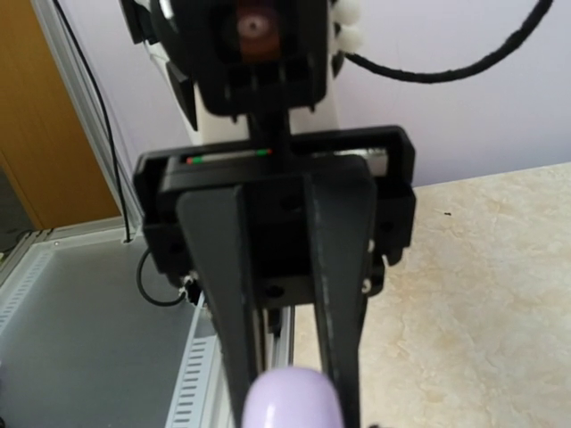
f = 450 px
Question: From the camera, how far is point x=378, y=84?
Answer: 68.1 cm

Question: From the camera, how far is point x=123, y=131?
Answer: 74.0 cm

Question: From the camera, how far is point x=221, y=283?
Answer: 12.5 cm

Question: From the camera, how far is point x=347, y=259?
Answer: 12.5 cm

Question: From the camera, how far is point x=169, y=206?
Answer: 14.6 cm

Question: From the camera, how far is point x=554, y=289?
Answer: 47.4 cm

